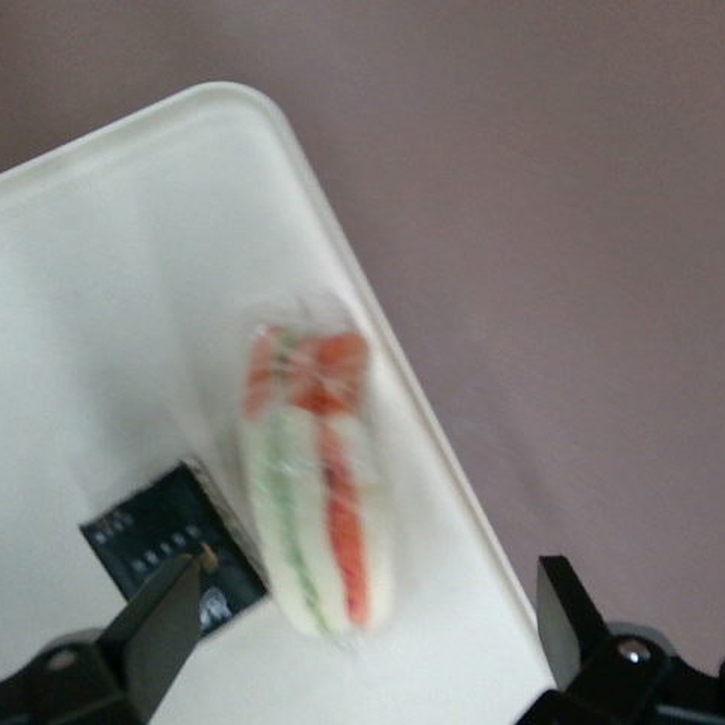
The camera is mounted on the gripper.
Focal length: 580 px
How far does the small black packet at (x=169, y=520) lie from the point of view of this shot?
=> 25.9 cm
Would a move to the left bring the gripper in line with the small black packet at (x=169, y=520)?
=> yes
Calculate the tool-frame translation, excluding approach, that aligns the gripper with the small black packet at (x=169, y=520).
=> left by 9.8 cm, then down by 3.0 cm
